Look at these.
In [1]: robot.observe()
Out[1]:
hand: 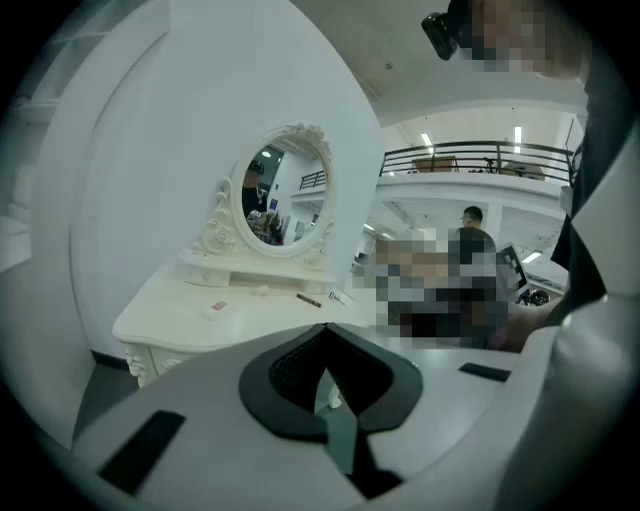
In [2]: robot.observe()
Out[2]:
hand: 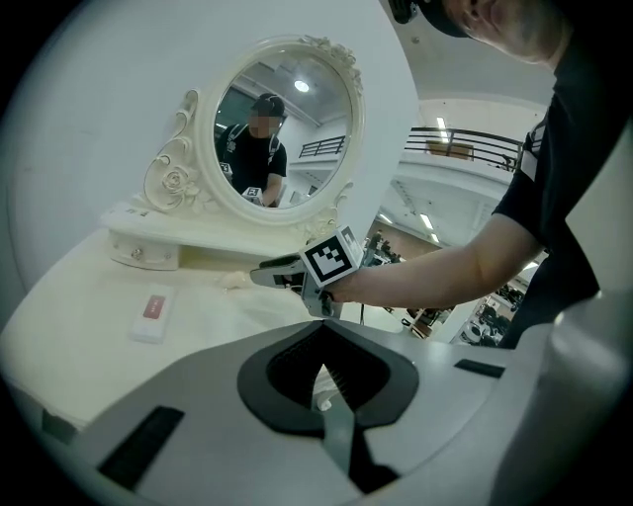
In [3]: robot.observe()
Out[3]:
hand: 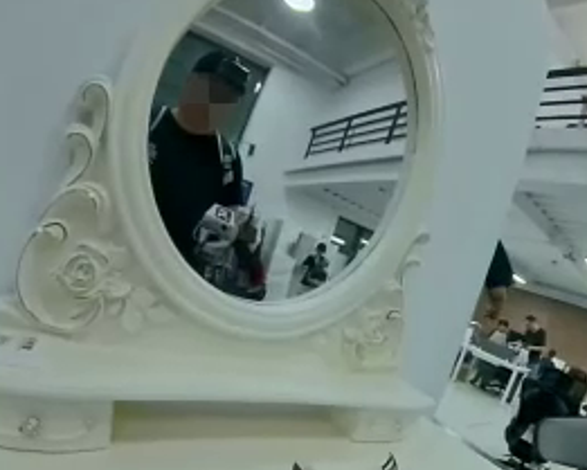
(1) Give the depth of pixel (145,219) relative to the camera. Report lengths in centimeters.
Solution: In this image, the depth of pixel (145,219) is roughly 45.9 cm.
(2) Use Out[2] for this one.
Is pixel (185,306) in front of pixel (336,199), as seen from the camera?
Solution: yep
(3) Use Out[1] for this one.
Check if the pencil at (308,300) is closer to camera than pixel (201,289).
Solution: nope
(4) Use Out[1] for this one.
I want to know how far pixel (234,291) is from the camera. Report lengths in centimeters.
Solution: Pixel (234,291) is at a depth of 54.1 cm.
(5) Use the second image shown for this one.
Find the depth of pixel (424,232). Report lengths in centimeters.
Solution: The picture puts pixel (424,232) at a depth of 385.7 cm.
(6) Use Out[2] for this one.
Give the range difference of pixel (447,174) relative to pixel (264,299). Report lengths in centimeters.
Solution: Compared with pixel (264,299), pixel (447,174) is farther from the lens by 150.8 cm.
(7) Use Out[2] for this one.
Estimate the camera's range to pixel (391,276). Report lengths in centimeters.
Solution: From the lens, pixel (391,276) is about 22.0 cm away.
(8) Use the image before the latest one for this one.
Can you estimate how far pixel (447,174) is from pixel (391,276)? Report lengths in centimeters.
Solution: The direct distance between pixel (391,276) and pixel (447,174) works out to 290.8 cm.
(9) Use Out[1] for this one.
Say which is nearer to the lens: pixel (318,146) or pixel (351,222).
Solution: Out of pixel (318,146) and pixel (351,222), closest to the camera is pixel (318,146).
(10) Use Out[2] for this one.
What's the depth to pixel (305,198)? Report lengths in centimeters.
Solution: Along the camera's viewing axis, pixel (305,198) is 55.1 cm out.
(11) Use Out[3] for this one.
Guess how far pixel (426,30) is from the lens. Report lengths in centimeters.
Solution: The estimated depth of pixel (426,30) from the camera is 60.7 cm.
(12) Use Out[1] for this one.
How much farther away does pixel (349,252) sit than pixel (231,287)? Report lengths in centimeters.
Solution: Taking pixel (231,287) as the reference, pixel (349,252) is farther away by 53.4 cm.
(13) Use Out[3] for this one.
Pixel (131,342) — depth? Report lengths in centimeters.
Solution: From the lens, pixel (131,342) is about 46.4 cm away.
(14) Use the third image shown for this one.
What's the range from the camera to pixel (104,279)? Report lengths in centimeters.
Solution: The distance between the camera and pixel (104,279) comes out to 44.4 cm.
